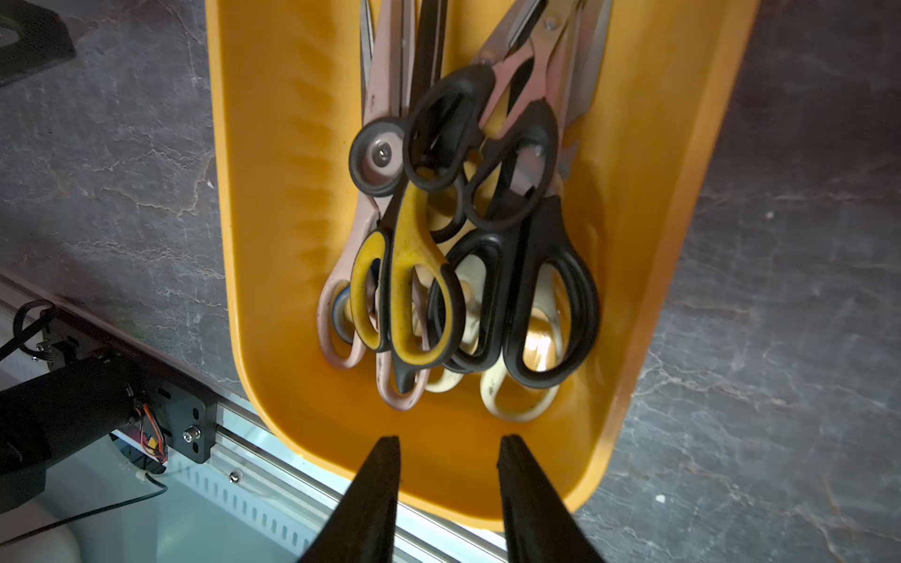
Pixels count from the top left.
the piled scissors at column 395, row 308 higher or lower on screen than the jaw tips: higher
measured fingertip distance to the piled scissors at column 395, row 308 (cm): 6.5
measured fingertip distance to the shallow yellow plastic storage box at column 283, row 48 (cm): 16.3
